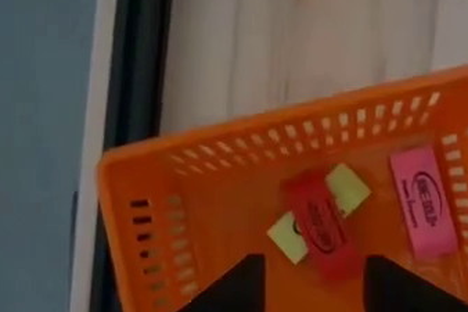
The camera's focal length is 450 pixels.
Operator: Are the gripper's fingertips right or left of the yellow eraser at pixel <349, 189> from this viewpoint?
1) left 2) right
Robot: 1)
Operator: The red eraser at pixel <337, 258> remains still. In the picture, must the orange bin at pixel <189, 183> travel down or up to get to it?
1) up 2) down
Robot: 2)
Operator: Which way must the red eraser at pixel <337, 258> move to reach the orange bin at pixel <189, 183>, left or right?
1) left 2) right
Robot: 1)
